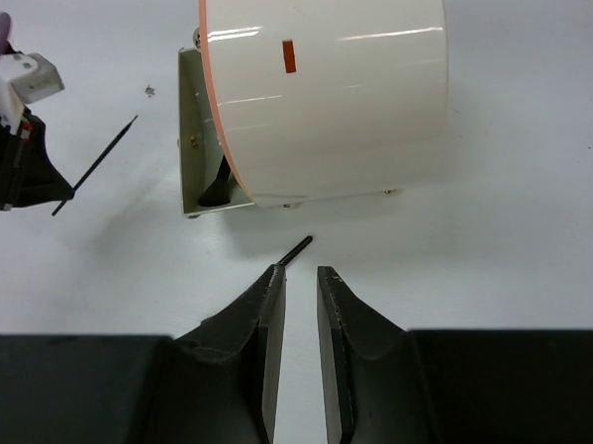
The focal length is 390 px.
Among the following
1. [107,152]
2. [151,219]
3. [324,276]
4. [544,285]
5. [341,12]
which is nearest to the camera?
[324,276]

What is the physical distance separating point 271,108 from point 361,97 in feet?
0.212

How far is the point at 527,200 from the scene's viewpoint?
1.476 feet

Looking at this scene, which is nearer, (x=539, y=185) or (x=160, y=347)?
(x=160, y=347)

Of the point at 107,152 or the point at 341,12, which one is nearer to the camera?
the point at 341,12

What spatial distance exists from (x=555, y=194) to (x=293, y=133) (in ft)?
1.126

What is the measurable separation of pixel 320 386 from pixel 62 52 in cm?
65.0

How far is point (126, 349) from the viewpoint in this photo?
33 mm

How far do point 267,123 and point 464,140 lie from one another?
30.4 centimetres

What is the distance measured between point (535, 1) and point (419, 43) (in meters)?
0.400

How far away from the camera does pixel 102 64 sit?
2.009ft

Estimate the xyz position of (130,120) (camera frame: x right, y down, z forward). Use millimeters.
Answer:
(-244, -150, 571)

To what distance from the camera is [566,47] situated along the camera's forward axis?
1.625 feet

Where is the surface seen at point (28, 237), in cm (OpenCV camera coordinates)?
(-37.4, 2.2, 54.2)

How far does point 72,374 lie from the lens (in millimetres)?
32

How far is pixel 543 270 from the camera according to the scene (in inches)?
16.79

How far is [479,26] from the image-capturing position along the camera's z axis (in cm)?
52.3

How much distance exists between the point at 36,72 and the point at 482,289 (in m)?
0.495

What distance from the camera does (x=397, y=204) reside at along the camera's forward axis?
18.61 inches

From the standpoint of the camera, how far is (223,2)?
0.269 metres

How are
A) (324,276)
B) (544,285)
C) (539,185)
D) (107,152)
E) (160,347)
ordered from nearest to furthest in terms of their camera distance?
(160,347) < (324,276) < (544,285) < (539,185) < (107,152)

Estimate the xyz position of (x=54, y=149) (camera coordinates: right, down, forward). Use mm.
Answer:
(-360, -108, 578)

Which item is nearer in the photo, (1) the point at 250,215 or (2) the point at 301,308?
(2) the point at 301,308
